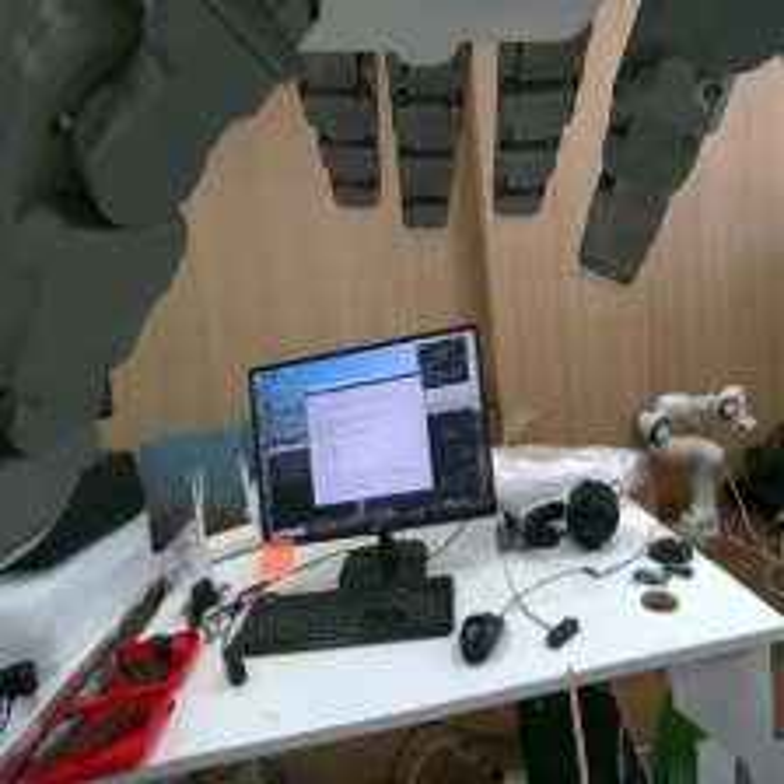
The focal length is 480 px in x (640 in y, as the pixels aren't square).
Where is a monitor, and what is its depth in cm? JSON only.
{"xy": [383, 439], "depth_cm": 108.5}
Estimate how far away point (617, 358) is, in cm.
264.4
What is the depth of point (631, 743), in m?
0.946
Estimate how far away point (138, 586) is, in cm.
124.6
